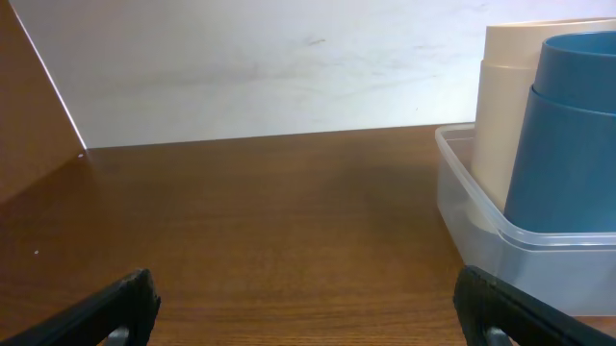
Prompt: Tell me which way, left or right, the TCP should go for the container near (556, 264).
Response: The side of the gripper that the container near (556, 264) is on is the right.

Prompt: Suppose you drive the end effector forward by 6cm. Would you still come up short of the container near (556, 264)?
Response: yes

